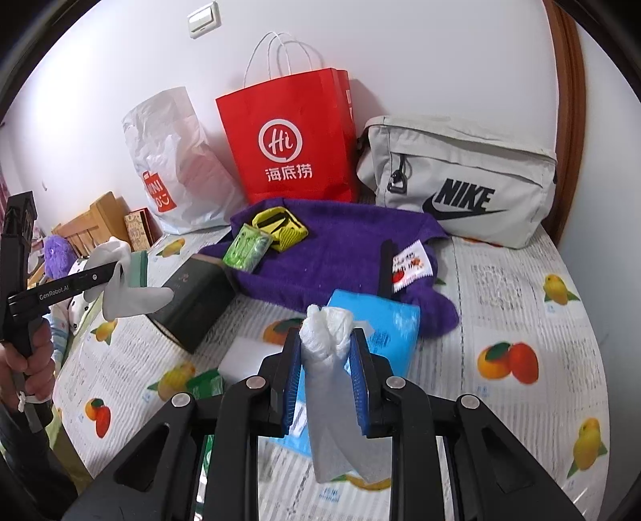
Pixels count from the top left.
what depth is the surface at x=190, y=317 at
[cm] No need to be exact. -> 27 cm
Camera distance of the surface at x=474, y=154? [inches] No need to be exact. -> 12 in
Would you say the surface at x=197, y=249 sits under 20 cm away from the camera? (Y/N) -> N
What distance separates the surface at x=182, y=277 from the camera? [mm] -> 294 mm
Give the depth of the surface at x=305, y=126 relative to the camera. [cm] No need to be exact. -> 36 cm
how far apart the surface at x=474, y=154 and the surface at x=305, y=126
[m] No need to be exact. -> 0.28 m
